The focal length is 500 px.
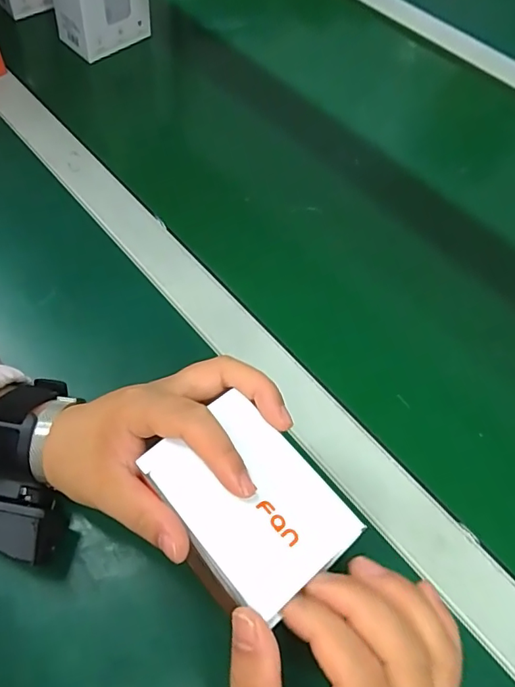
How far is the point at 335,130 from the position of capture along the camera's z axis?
52.3 cm

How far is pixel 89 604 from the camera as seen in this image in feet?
0.932

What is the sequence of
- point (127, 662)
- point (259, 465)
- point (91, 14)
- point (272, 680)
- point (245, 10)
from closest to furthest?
point (272, 680)
point (259, 465)
point (127, 662)
point (91, 14)
point (245, 10)

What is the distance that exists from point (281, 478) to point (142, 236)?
270mm

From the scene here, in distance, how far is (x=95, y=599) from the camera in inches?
11.25

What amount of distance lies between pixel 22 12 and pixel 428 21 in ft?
1.619

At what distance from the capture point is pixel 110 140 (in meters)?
0.609

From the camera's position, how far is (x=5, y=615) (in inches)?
10.78

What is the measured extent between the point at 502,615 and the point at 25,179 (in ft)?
1.582

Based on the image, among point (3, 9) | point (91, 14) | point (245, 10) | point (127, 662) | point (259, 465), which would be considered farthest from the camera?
point (245, 10)

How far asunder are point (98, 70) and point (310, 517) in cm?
54.4

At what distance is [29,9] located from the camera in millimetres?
580

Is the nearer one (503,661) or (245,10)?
(503,661)

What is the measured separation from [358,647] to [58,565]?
19.1cm

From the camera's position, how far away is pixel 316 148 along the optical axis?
0.540 meters

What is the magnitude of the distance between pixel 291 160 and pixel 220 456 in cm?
43.3

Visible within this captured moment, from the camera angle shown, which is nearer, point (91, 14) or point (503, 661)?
point (503, 661)

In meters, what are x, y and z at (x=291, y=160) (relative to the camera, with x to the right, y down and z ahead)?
(0.031, -0.202, 0.565)

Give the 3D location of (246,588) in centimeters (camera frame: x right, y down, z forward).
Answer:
(-0.6, 9.7, 20.1)

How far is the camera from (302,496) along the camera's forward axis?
0.224 metres

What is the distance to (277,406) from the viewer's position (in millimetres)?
239

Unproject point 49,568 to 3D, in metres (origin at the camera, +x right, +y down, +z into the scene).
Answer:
(-0.128, 0.137, 0.290)
